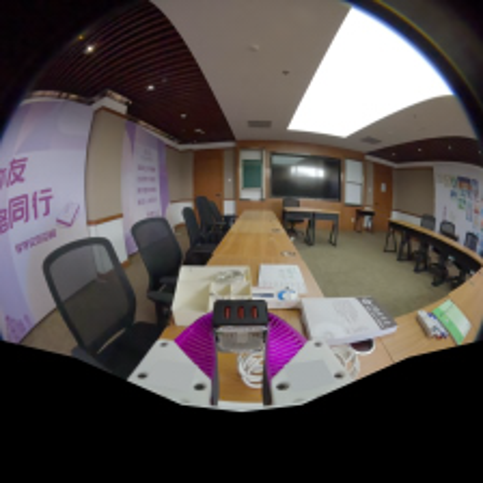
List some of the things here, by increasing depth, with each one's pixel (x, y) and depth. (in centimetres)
1. white cable: [249, 365], 31.2 cm
2. thick white book: [330, 320], 43.9 cm
3. black mesh office chair: [160, 253], 125.9 cm
4. black mesh office chair: [199, 253], 184.0 cm
5. black mesh office chair: [225, 223], 252.7 cm
6. black mesh office chair: [221, 227], 256.0 cm
7. purple white banner: [143, 164], 317.4 cm
8. black mesh office chair: [287, 216], 375.0 cm
9. wooden door: [382, 175], 503.0 cm
10. black flat screen television: [294, 175], 524.1 cm
11. wooden door: [208, 164], 543.7 cm

